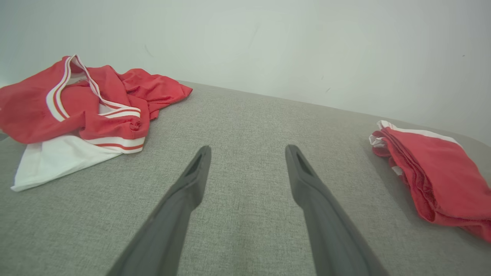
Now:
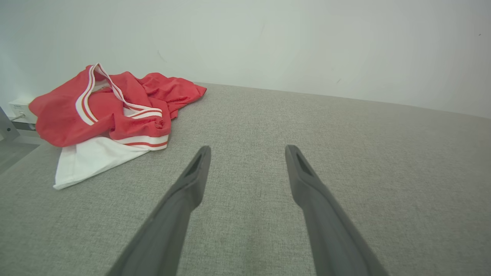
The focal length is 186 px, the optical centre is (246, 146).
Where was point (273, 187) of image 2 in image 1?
[252, 199]
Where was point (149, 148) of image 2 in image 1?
[121, 151]
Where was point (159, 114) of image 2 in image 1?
[137, 114]
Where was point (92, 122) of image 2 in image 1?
[62, 118]
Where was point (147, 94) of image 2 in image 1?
[126, 91]
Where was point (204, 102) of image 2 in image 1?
[188, 103]
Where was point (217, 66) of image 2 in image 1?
[207, 67]
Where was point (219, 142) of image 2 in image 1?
[200, 148]
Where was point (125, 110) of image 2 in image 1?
[101, 107]
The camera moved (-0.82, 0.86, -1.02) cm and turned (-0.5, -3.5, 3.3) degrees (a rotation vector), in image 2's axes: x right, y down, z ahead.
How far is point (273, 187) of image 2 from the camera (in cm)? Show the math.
Same point in image 1: (252, 199)
Lens distortion: small
Without the rotation = (252, 199) rotated by (0.5, 3.5, -3.3) degrees = (266, 197)
Disparity in y = 197 - 187 = 10 px
Pixels from centre = 197 - 146 = 51 px
Depth = (focal length · move down - pixels from centre · move ahead) / disparity = (186 · 0.86 - 51 · (-1.02)) / 10 = (159.96 - (-52.02)) / 10 = 211.98 / 10 = 21.2 cm
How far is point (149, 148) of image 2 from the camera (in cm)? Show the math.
Same point in image 1: (121, 151)
Lens distortion: small
Without the rotation = (121, 151) rotated by (0.5, 3.5, -3.3) degrees = (137, 156)
Disparity in x = 137 - 149 = -12 px
Pixels from centre = 137 - 246 = -109 px
Depth = (focal length · move right - pixels from centre · move ahead) / disparity = (186 · (-0.82) - (-109) · (-1.02)) / (-12) = (-152.52 - 111.18) / (-12) = -263.7 / (-12) = 22.0 cm
